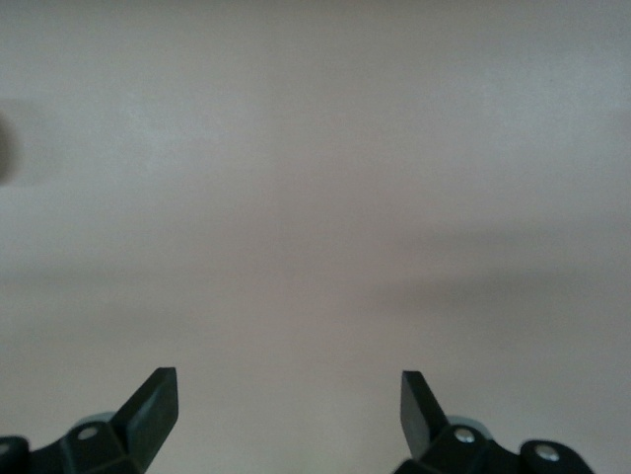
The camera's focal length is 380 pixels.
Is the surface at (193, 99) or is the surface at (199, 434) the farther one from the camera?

The surface at (199, 434) lies farther out.

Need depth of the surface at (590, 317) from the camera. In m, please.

I'd say 0.579 meters.

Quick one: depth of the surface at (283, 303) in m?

Around 0.578 meters.

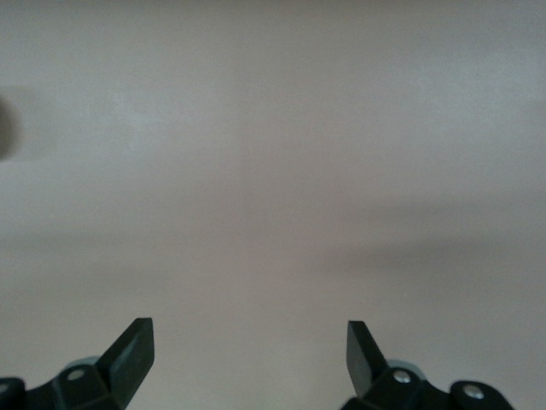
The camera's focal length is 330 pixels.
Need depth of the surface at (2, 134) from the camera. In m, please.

I'd say 0.543 meters.

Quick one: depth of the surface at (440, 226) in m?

Around 0.566 meters.

